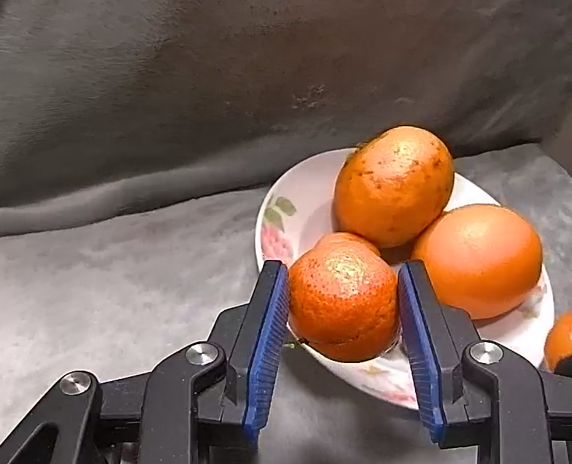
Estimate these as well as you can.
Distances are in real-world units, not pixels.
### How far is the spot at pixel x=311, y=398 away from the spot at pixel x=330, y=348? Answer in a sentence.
That's roughly 3.2 inches.

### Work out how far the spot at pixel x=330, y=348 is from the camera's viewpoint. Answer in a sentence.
It's 4.9 inches away.

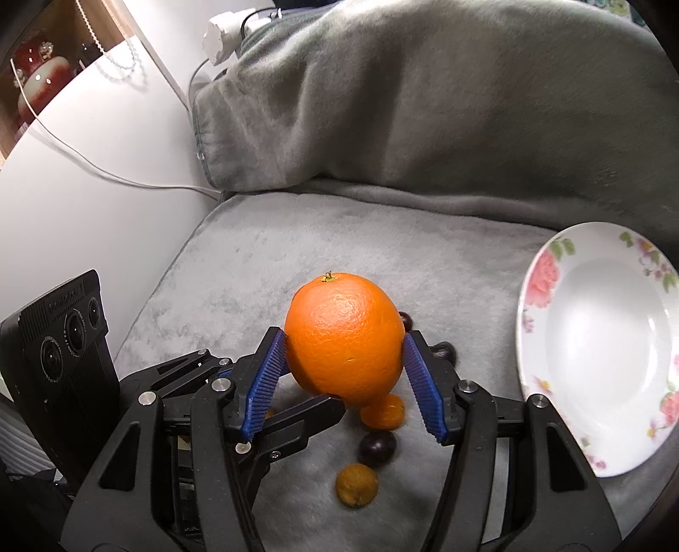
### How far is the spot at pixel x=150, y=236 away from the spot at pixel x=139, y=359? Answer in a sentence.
That's roughly 7.9 inches.

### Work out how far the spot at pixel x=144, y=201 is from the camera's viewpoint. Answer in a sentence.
It's 13.0 inches away.

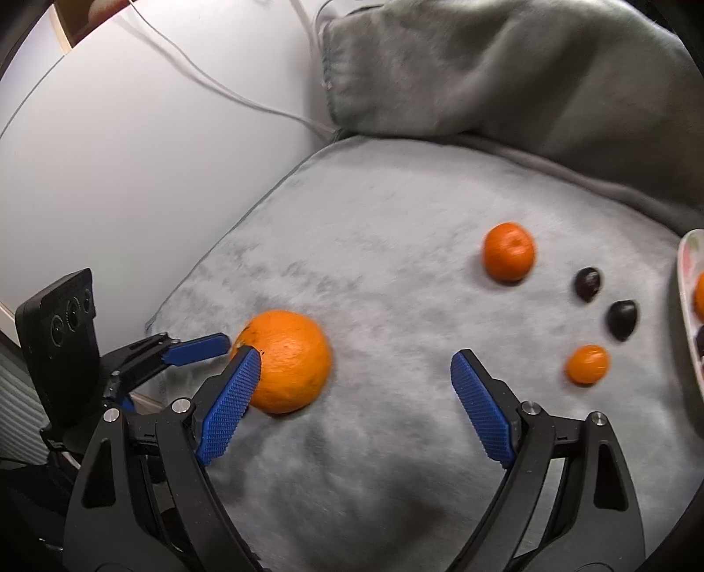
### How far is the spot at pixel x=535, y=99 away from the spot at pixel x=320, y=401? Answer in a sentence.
That's roughly 12.6 inches.

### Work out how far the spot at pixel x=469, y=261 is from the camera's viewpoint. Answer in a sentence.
It's 7.6 inches away.

